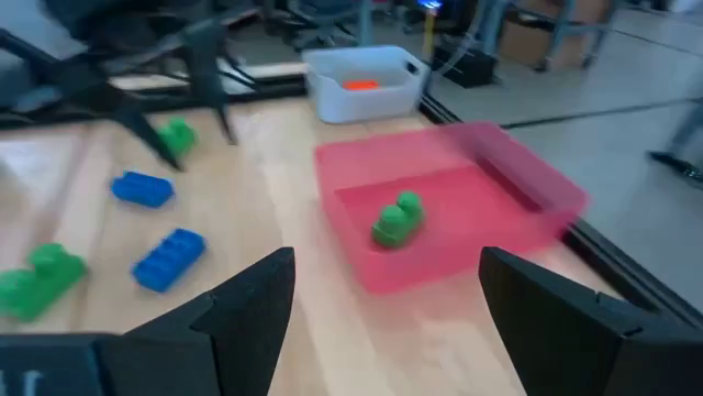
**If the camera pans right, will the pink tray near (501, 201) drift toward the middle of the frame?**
yes

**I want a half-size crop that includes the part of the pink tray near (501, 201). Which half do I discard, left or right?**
left

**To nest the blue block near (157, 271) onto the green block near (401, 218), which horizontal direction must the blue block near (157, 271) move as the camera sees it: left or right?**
right

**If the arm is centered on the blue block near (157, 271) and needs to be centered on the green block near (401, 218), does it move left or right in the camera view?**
right

